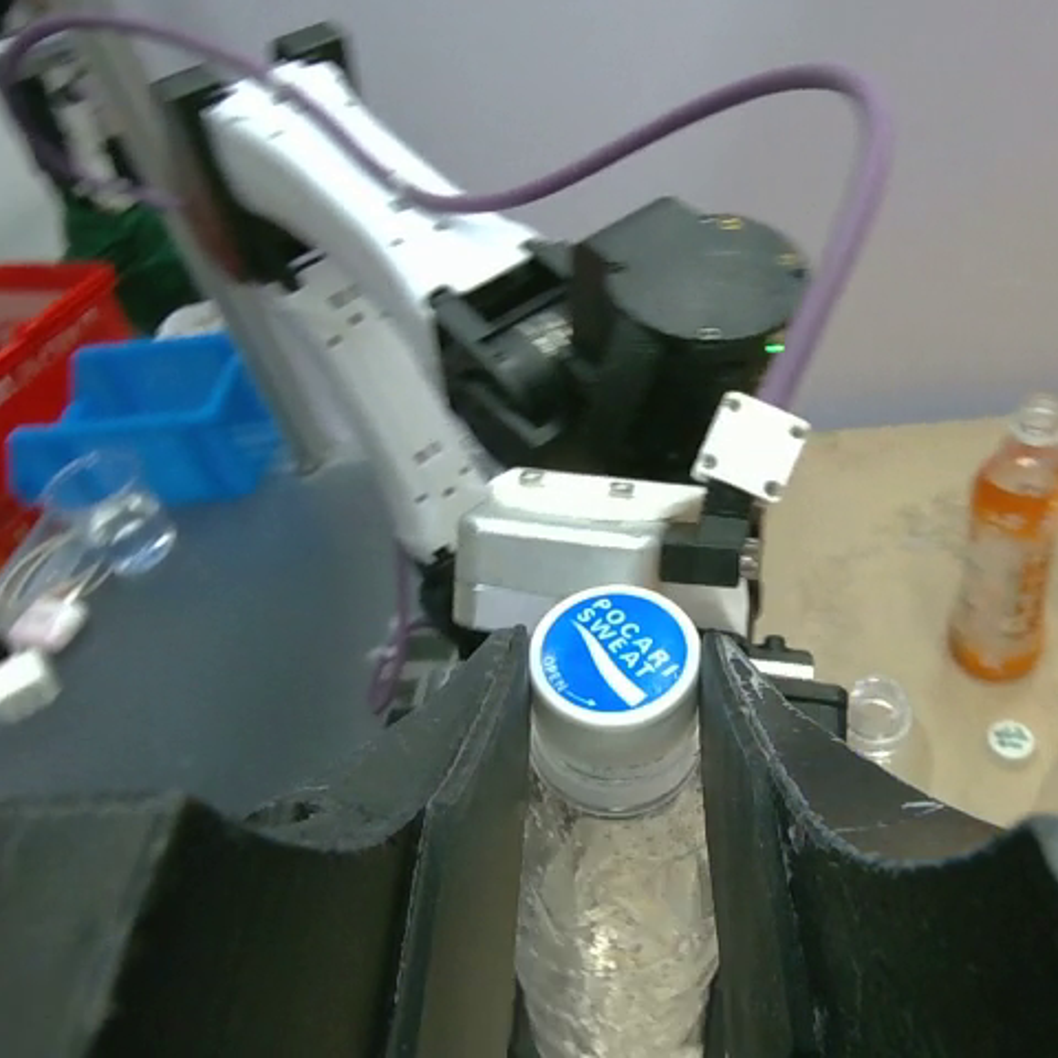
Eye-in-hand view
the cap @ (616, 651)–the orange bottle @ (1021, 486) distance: 43.1 centimeters.
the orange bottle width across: 4.7 centimeters.
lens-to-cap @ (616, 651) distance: 13.7 centimeters.
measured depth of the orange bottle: 49.8 centimeters.
